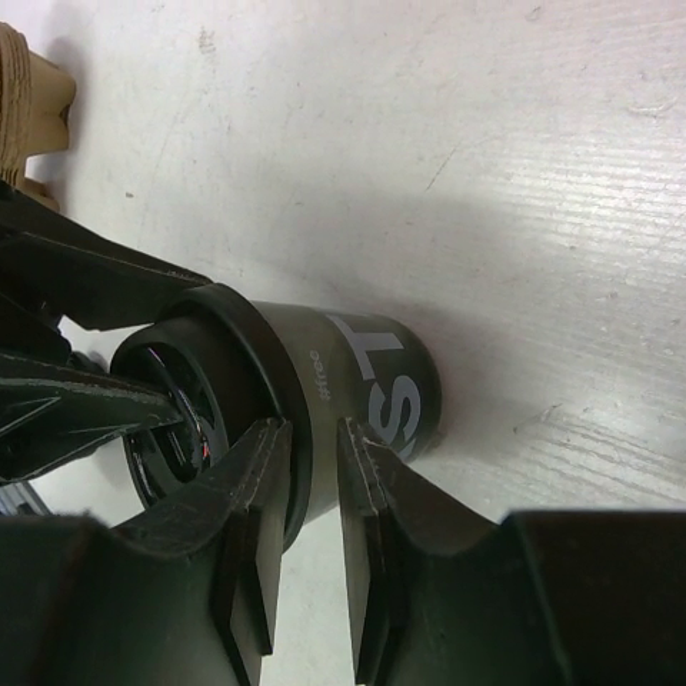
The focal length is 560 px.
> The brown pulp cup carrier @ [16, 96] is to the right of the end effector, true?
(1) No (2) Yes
(1) No
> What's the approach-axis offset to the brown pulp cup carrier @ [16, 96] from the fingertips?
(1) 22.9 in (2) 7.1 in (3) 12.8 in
(3) 12.8 in
